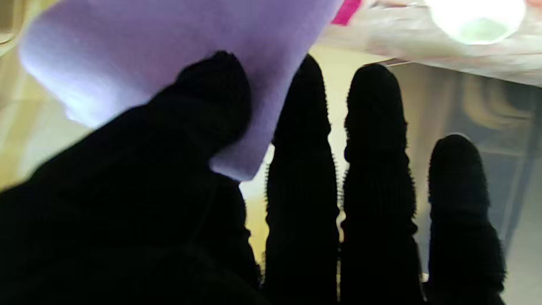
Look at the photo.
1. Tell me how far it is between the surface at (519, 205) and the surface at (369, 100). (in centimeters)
about 63.9 cm
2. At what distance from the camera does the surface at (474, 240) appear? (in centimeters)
about 9.7 cm
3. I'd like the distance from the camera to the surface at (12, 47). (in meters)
about 0.652 m
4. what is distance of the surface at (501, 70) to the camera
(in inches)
about 18.3 in
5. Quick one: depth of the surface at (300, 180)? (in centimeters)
about 10.6 cm
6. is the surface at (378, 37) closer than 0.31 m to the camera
no
